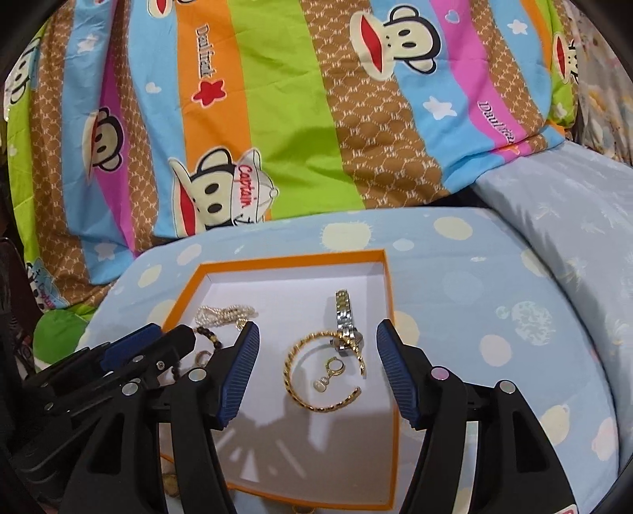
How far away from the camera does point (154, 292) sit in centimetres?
29.7

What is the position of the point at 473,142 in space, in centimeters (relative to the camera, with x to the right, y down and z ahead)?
(26.5, -21.1, 31.8)

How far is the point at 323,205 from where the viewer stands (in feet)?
1.29

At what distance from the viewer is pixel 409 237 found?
0.28 meters

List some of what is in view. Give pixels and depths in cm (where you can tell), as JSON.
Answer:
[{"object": "watch", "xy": [343, 316], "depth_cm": 19.2}, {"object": "small earring", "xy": [330, 366], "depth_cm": 17.8}, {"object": "gold bangle", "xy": [297, 380]}]

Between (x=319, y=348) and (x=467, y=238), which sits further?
(x=467, y=238)

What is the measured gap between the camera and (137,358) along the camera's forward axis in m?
0.09

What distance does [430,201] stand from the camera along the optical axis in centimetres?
34.4

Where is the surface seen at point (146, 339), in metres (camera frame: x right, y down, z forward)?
(-0.125, 0.054, 0.142)

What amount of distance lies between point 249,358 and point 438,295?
0.578ft

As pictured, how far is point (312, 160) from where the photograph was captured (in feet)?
1.30

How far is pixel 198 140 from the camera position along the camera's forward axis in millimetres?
377

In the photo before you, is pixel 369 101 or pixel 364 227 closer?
pixel 364 227

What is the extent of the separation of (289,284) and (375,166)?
9.27 inches

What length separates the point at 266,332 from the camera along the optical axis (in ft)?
0.71

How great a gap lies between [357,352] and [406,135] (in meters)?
0.36

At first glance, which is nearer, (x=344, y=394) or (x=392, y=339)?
(x=392, y=339)

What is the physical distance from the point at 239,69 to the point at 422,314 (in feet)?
1.71
